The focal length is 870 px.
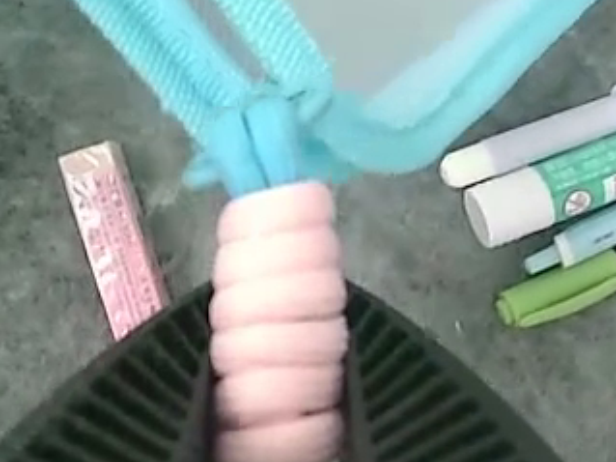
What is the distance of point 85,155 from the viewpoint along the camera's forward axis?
0.253 meters

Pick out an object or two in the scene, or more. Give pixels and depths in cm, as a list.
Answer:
- glue stick [593,178]: 26.2 cm

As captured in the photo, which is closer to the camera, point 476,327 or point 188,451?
point 188,451

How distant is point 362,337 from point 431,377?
0.013 meters

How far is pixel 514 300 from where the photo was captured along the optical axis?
0.265m

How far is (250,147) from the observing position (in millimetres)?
122

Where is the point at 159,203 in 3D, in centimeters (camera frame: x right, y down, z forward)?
(-4.5, -0.8, 26.8)

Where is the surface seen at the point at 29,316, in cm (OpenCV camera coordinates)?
(-8.2, 2.5, 26.7)

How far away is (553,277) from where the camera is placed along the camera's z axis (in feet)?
0.879

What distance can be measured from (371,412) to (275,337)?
16 millimetres

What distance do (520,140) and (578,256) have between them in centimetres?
4.0

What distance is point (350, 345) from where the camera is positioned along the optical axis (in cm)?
11.6

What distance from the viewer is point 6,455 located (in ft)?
0.309

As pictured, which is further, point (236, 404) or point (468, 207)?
point (468, 207)

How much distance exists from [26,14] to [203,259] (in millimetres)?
92

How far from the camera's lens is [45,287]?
267mm

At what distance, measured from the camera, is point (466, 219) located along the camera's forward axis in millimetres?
274
